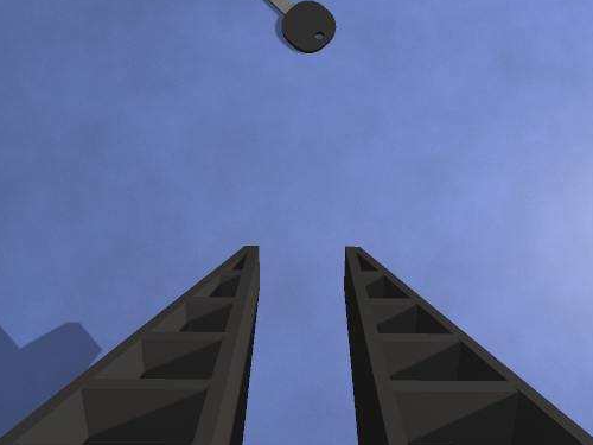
Tell me the distance from the camera to the key at (303, 20).
1. 3.4 inches 2. 10.6 inches 3. 6.0 inches
Answer: 2
Not the pixel distance, the real one: how far is pixel (365, 2) from the key at (303, 20)?
1. 2.2 inches 2. 0.4 inches 3. 0.7 inches 4. 1.3 inches
Answer: 4
Give the depth of pixel (575, 405) relative to the camera.
1. 37.1 inches 2. 9.7 inches 3. 15.2 inches 4. 23.7 inches
Answer: 2
I want to know how far pixel (549, 368) is from the camera.
1. 1.2 inches 2. 4.9 inches 3. 2.4 inches 4. 9.8 inches
Answer: 4
Depth to pixel (7, 93), please.
1. 10.4 inches 2. 39.2 inches 3. 5.4 inches 4. 20.2 inches
Answer: 1
Compute the depth of pixel (444, 39) in camera coordinates.
1. 6.4 inches 2. 30.0 inches 3. 10.8 inches 4. 18.0 inches
Answer: 3
Along the viewing direction, how far away is pixel (405, 224)?
1. 14.3 inches 2. 10.2 inches
Answer: 2
